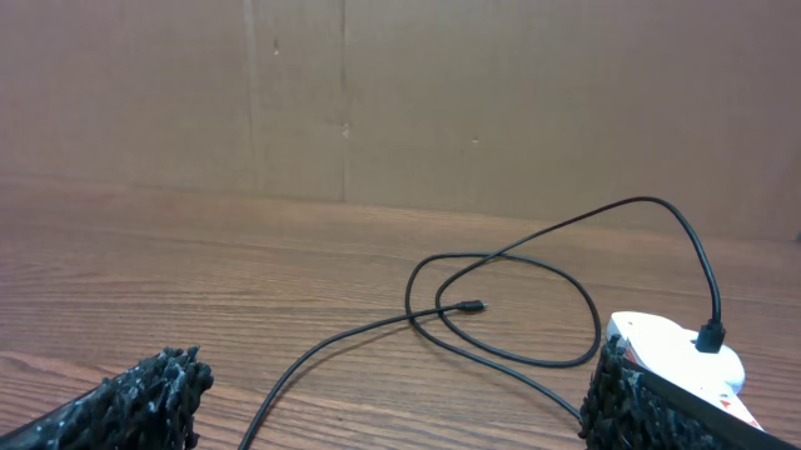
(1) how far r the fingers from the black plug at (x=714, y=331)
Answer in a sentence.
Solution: From the end effector fingertips to the black plug at (x=714, y=331) it is 28.3 centimetres.
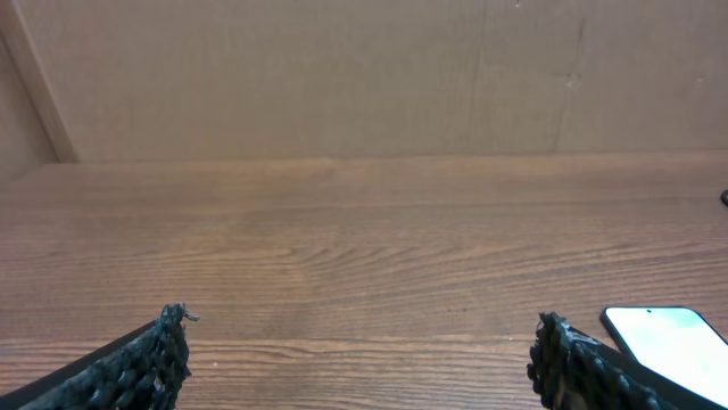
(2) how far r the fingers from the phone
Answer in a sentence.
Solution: From the end effector fingertips to the phone it is 31.2 centimetres.
